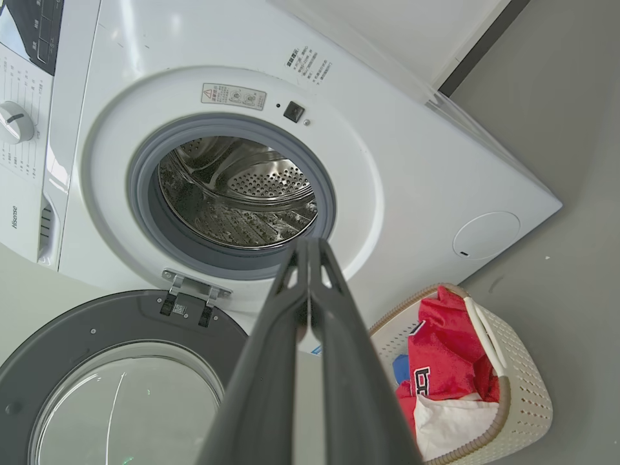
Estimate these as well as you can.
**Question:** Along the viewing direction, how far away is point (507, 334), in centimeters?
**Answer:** 47.2

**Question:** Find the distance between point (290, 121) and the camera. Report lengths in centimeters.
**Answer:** 43.8

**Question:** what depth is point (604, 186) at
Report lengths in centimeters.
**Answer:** 50.5

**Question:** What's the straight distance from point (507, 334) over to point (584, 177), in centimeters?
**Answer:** 31.0

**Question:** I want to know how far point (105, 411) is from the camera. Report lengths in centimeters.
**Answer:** 50.1

